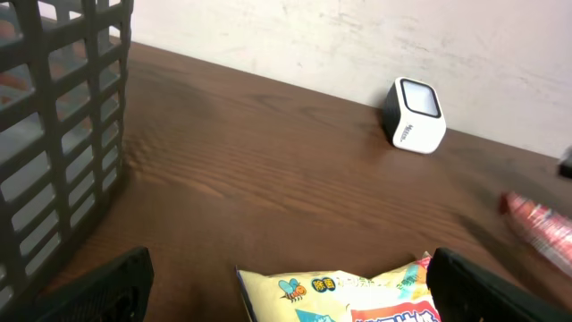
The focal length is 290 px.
Is the separation between the basket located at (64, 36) and the tool tip below 7 inches? Yes or no?
Yes

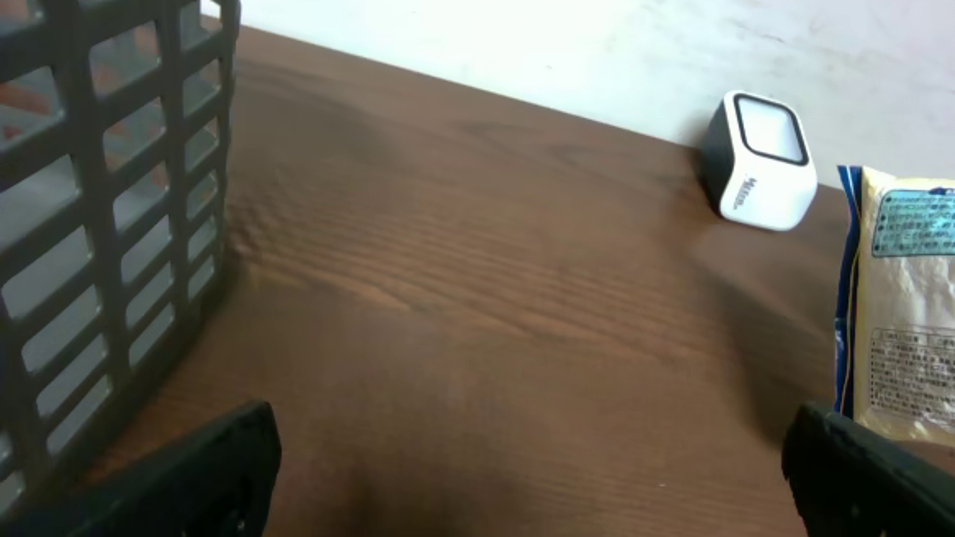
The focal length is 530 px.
Is the separation between the basket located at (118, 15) and the tool tip below 7 inches? Yes or no?
Yes

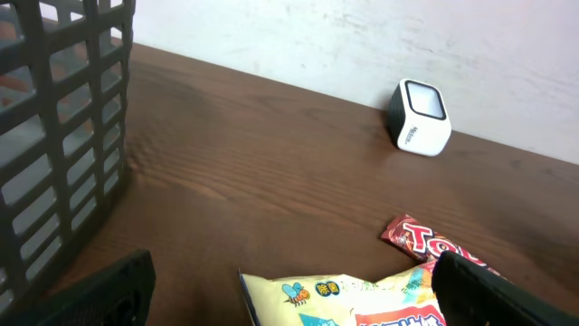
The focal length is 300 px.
Is the separation between the snack bag located at (330, 300) and the tool tip below 9 inches? Yes or no?
Yes

